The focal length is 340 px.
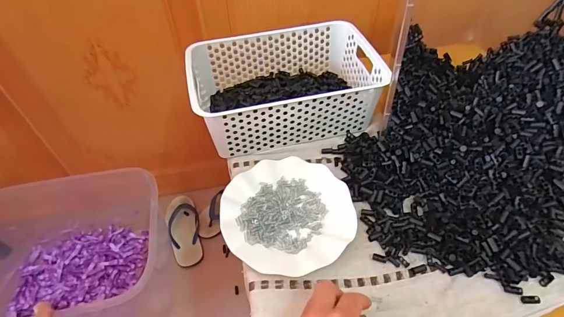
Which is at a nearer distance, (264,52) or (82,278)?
(264,52)

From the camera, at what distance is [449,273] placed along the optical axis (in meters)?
0.428

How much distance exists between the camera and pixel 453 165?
1.605ft

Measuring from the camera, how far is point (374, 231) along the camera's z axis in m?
0.463

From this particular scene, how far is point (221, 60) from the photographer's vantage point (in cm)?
62.1

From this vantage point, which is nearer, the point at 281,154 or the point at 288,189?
the point at 288,189

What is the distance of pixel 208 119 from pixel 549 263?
0.486 metres

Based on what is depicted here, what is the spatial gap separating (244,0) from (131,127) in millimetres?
441

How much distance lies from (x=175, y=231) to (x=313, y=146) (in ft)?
1.991

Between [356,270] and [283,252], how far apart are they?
9.8 cm

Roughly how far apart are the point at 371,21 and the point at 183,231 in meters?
0.762

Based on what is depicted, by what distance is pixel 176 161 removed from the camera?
1.039 metres

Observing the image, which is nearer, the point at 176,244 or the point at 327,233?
the point at 327,233

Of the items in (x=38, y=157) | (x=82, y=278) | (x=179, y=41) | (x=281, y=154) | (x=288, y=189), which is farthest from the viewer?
(x=38, y=157)

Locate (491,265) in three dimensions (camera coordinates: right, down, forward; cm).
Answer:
(26.5, 13.5, 42.5)

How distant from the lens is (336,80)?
26.19 inches

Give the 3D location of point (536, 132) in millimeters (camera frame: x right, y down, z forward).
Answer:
(370, -38, 487)

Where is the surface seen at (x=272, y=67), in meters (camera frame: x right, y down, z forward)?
(-0.019, -0.177, 0.656)

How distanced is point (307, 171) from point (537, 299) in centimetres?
32.7

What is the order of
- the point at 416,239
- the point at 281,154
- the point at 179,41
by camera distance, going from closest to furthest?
the point at 416,239 → the point at 281,154 → the point at 179,41

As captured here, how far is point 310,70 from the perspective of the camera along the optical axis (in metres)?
0.674

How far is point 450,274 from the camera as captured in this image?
0.427m

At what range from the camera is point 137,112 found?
84.4 cm
